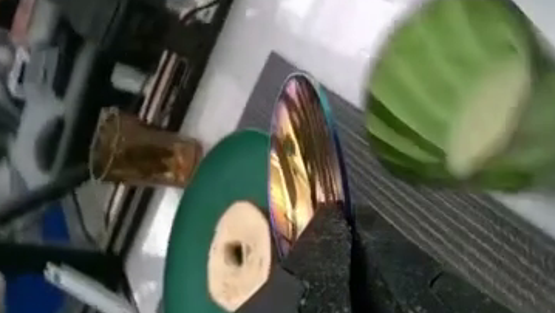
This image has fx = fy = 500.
What is the depth value of the point at [490, 261]?
I'd say 31.0 cm.
Estimate the true distance between the point at [537, 169] and the point at [418, 231].
Straight line: 15.2 cm.
Checking: how far is the point at [223, 144] from my camera right now?
The camera is 55.2 cm from the point at [223, 144].
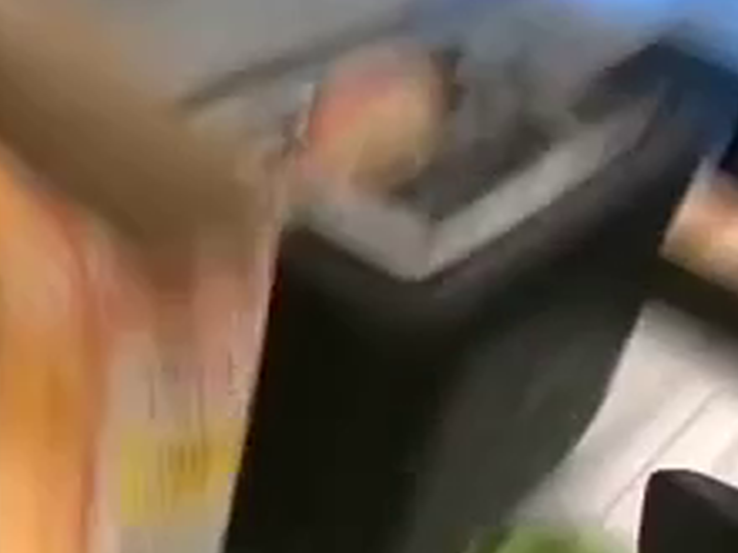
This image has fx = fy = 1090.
What is the depth value of the point at [434, 283]?
I'd say 34.5 cm.
Estimate the true distance between the point at [592, 219] and the point at [682, 423].
Straight line: 22.3 cm.
Checking: how far is the point at [592, 219] from my camera right now?
The camera is 41.6 cm from the point at [592, 219].
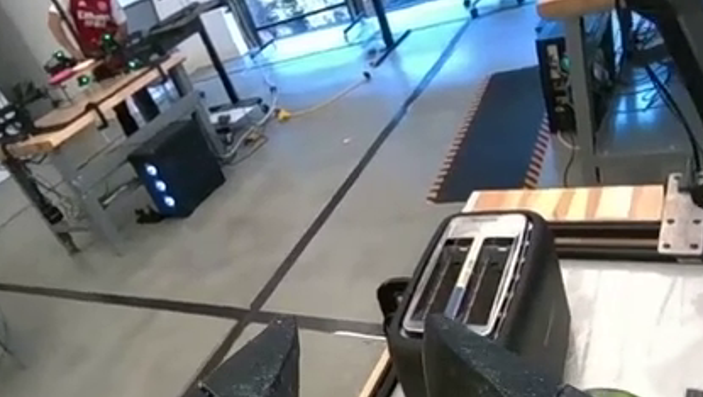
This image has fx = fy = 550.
What is the depth value of the point at [97, 352]?
I'd say 248.8 cm.
Estimate the true distance between the point at [671, 345] and the point at [204, 163].
Straight line: 308.8 cm.
Checking: how far is the point at [671, 345] from my camera right now?
The camera is 65.7 cm from the point at [671, 345].
